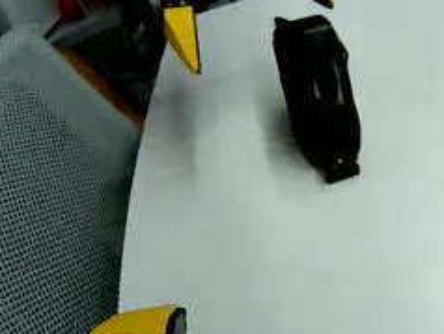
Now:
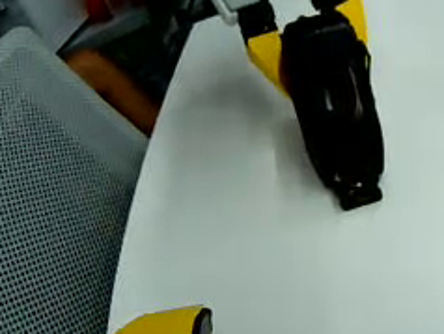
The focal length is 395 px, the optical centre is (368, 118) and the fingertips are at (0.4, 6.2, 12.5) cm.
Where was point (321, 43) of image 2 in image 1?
[310, 42]
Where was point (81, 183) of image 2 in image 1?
[80, 175]
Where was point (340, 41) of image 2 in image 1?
[324, 40]
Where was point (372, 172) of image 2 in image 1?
[352, 150]
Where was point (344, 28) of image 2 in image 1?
[326, 30]
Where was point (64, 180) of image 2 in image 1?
[64, 172]
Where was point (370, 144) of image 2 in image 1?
[350, 127]
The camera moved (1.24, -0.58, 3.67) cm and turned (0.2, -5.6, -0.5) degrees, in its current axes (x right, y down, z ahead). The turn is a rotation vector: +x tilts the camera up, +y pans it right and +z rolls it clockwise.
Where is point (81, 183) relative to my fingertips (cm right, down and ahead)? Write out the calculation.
Match in image 1: (80, 175)
Lens distortion: large, but it mostly cancels out here
Corrected for the turn = (80, 175) rotated by (-0.2, 5.6, 0.5) degrees = (135, 171)
Parallax in x = 135 − 81 = 54 px
Pixels from centre = 135 − 368 = -233 px
Depth = (focal length × move right − pixels from centre × move ahead) / parallax = (395 × 1.24 − (-233) × 3.67) / 54 = (489.8 − (-855.11)) / 54 = 1344.91 / 54 = 24.9 cm
Right of the camera ≈ -22.7 cm
Down from the camera ≈ 5.2 cm
From the fingertips = (right, down, depth) − fingertips = (-22.7, 5.2, 24.9) − (0.4, 6.2, 12.5) = (-23.1, -1.0, 12.4) cm
Between the fingers? no
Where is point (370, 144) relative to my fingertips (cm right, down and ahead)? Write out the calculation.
Match in image 1: (350, 127)
Lens distortion: small
Corrected for the turn = (350, 127) rotated by (-0.2, 5.6, 0.5) degrees = (389, 128)
Parallax in x = 389 − 370 = 19 px
Pixels from centre = 389 − 368 = 21 px
Depth = (focal length × move right − pixels from centre × move ahead) / parallax = (395 × 1.24 − 21 × 3.67) / 19 = (489.8 − 77.07) / 19 = 412.73 / 19 = 21.7 cm
Right of the camera = (x − centre x) × depth / focal length = (370 − 368) × 21.7 / 395 = 0.1 cm
Down from the camera = (y − centre y) × depth / focal length = (144 − 118) × 21.7 / 395 = 1.4 cm
From the fingertips = (right, down, depth) − fingertips = (0.1, 1.4, 21.7) − (0.4, 6.2, 12.5) = (-0.3, -4.8, 9.2) cm
Between the fingers? no
